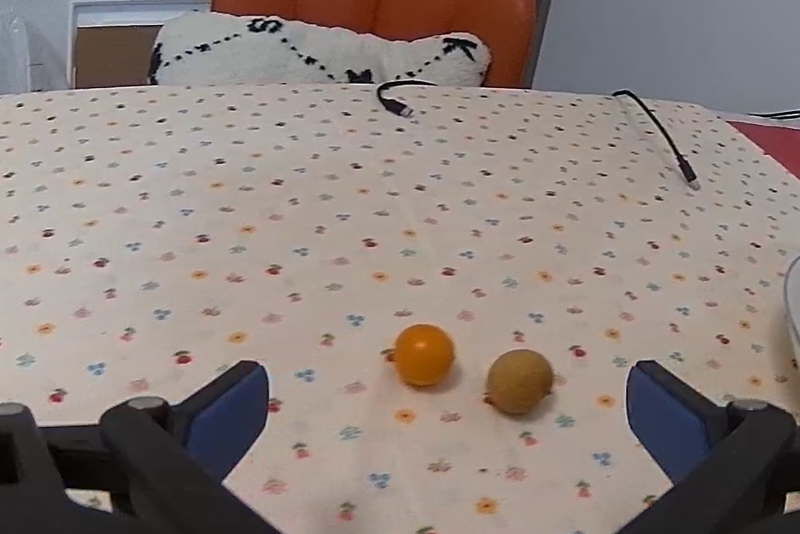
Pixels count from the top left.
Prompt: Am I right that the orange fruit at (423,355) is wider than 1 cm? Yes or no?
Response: yes

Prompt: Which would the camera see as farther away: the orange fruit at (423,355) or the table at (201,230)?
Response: the table

